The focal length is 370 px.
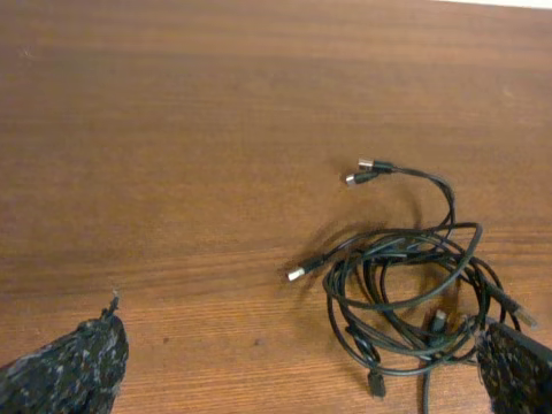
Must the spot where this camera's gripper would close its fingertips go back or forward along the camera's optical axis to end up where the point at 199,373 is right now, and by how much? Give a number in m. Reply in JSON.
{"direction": "forward", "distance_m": 0.157}

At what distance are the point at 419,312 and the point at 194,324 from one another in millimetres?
169

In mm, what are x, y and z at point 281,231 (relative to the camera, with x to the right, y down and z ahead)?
(5, 20, 311)

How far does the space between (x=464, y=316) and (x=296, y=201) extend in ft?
0.546

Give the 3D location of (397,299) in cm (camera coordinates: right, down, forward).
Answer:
(9.6, 7.3, 28.7)

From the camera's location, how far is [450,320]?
0.921ft

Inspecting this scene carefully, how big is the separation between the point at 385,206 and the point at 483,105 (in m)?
0.205

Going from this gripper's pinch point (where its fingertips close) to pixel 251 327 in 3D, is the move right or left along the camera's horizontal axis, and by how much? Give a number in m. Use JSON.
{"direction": "left", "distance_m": 0.025}

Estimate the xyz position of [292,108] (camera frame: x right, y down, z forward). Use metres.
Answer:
(0.018, -0.102, 0.387)

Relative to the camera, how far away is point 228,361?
0.843ft

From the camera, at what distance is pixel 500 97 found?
42.6 centimetres

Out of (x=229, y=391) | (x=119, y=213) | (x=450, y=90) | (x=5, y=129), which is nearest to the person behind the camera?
(x=229, y=391)

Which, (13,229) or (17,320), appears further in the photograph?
(13,229)

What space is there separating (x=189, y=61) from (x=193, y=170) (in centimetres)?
14.8

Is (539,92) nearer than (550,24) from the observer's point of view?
Yes

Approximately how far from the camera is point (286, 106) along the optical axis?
38.8cm

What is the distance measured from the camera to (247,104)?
0.385m

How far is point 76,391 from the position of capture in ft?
0.259

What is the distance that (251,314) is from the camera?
27.4 cm

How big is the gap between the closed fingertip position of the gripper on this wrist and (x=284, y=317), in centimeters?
18.6

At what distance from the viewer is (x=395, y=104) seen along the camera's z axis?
403 millimetres

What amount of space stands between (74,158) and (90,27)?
0.607 ft

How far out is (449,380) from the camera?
10.13 inches

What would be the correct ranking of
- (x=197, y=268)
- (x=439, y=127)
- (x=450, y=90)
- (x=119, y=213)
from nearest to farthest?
(x=197, y=268)
(x=119, y=213)
(x=439, y=127)
(x=450, y=90)

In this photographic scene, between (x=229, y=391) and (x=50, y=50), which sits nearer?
(x=229, y=391)

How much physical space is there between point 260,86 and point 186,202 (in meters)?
0.159

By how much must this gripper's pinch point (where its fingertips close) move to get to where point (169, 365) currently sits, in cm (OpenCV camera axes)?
(-7.8, 7.1, 15.9)
